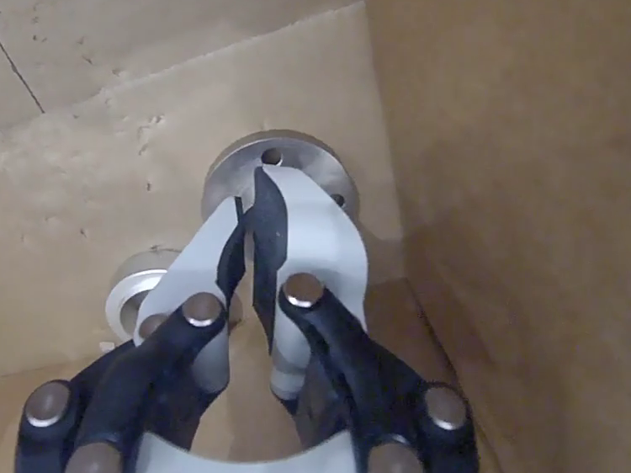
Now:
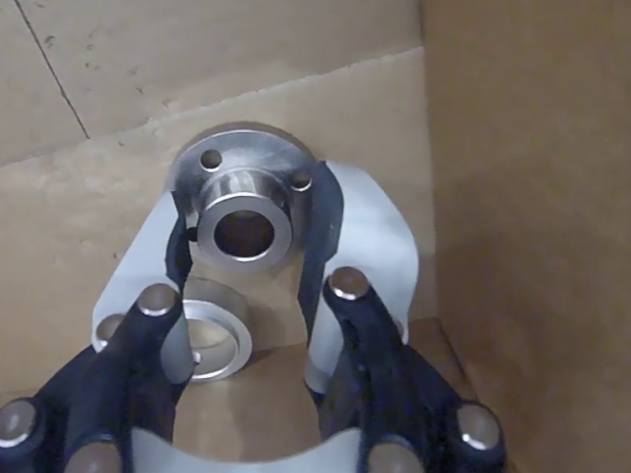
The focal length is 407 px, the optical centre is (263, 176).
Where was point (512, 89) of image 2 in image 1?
[430, 20]
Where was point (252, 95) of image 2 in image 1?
[200, 59]
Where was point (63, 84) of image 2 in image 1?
[13, 59]
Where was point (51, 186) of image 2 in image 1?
[12, 164]
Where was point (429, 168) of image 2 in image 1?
[383, 124]
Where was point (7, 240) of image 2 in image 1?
out of view
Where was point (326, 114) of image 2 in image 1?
[275, 75]
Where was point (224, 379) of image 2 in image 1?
hidden
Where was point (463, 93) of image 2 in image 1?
[397, 38]
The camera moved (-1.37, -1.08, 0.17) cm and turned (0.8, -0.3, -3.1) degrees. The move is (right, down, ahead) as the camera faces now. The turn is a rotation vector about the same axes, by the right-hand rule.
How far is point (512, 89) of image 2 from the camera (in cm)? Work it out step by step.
Match in image 1: (430, 20)
Lens distortion: too large to triangulate
Depth by eye: about 7.7 cm
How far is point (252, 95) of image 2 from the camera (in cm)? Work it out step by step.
Match in image 1: (200, 59)
Lens distortion: small
With the camera's turn undone = (200, 59) rotated by (-0.8, 0.3, 3.1) degrees = (209, 62)
Shift in x = 209 - 252 = -43 px
Pixels from centre = 209 - 263 = -54 px
Depth = (focal length * move right - pixels from centre * move ahead) / shift = (407 * (-1.37) - (-54) * 0.17) / (-43) = (-557.59 - (-9.18)) / (-43) = -548.41 / (-43) = 12.8 cm
